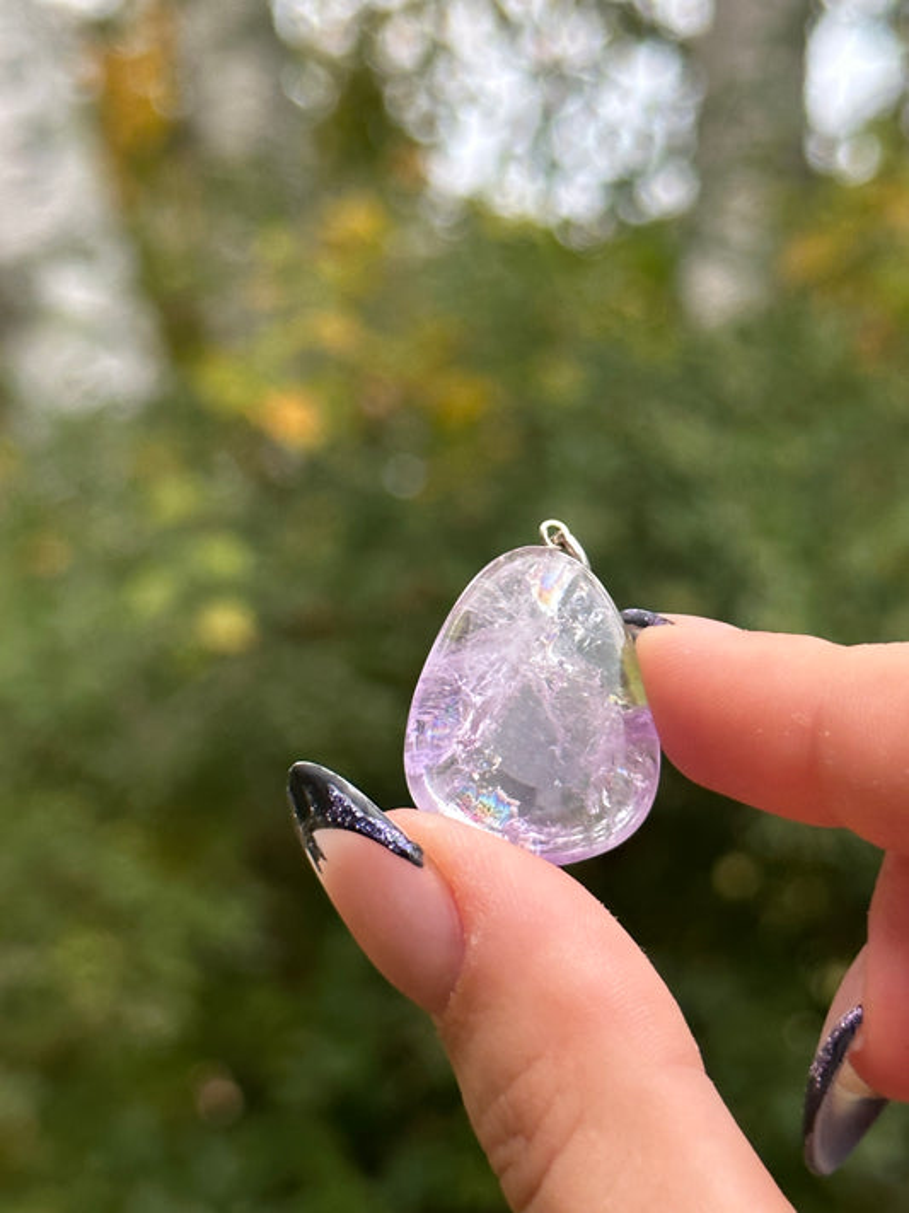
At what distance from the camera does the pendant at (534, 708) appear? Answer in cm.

14.0 cm

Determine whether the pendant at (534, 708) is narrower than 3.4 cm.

Yep

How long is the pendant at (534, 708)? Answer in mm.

27 mm

